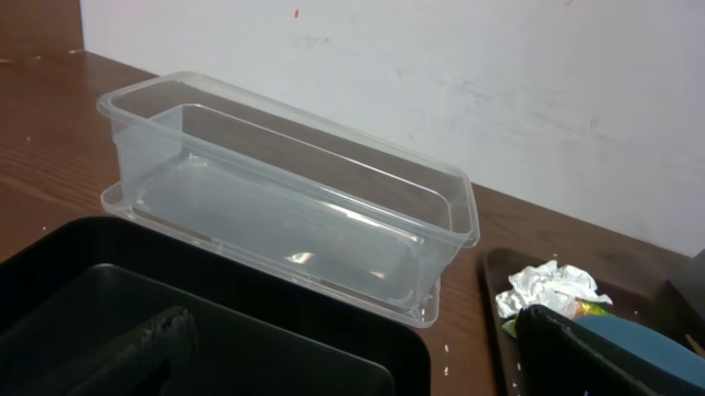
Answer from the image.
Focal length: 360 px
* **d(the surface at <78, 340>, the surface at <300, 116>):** 10.8 in.
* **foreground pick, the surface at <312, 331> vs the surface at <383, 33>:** The surface at <312, 331>.
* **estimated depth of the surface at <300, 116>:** 15.5 in.
